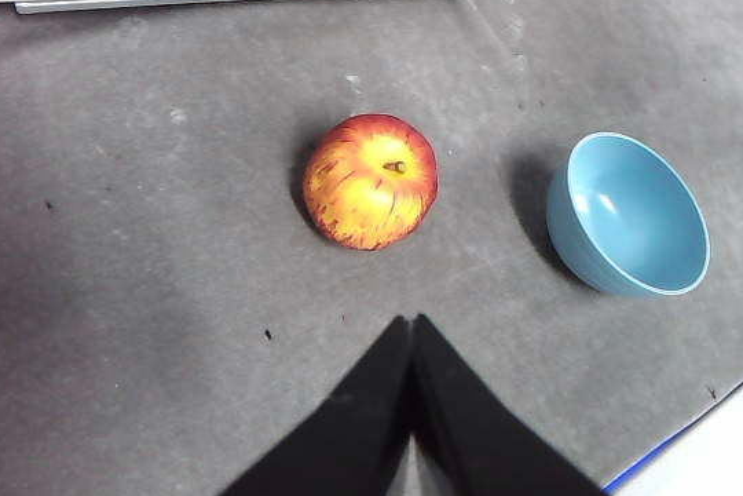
**Identify which is larger in the physical world, the bowl near (629,214) or the apple.
Options: the bowl | the apple**
the bowl

**The apple is where the bowl near (629,214) has to end up. Which way does it move, left or right?
Options: right | left**
left

**compared to the bowl near (629,214), is the apple farther from or closer to the camera?
Options: farther | closer**
closer

